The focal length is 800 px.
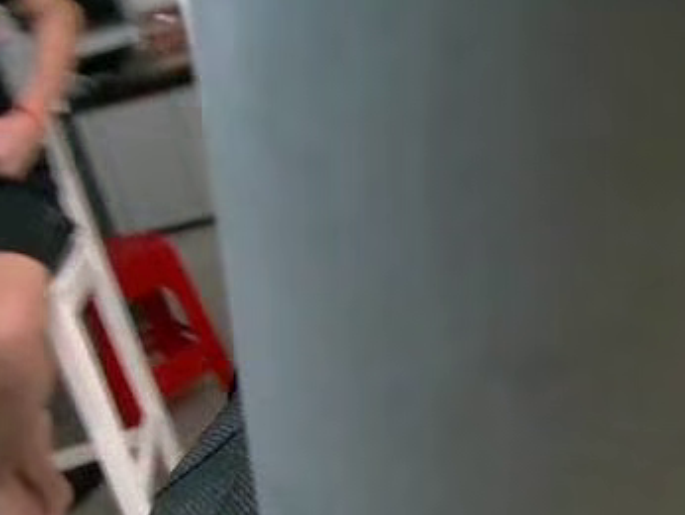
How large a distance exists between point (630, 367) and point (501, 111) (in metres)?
0.02

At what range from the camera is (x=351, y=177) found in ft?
0.16

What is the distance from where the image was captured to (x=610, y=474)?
5.1 centimetres

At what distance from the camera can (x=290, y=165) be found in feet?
0.17

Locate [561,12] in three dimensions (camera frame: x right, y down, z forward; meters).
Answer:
(0.012, -0.013, 0.042)

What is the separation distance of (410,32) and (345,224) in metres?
0.01

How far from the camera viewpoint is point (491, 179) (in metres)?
0.05

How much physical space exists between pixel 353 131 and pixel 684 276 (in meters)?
0.02

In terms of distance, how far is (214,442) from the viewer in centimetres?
8.5

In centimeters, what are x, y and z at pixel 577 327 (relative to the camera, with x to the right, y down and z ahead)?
(1.4, 0.4, 4.8)

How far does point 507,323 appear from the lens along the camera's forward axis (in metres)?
0.05

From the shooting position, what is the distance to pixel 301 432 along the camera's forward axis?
60 mm

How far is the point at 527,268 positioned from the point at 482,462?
14 millimetres

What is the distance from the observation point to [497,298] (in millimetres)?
49

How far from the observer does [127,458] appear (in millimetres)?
1095

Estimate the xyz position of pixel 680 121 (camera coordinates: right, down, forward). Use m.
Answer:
(0.019, -0.008, 0.042)
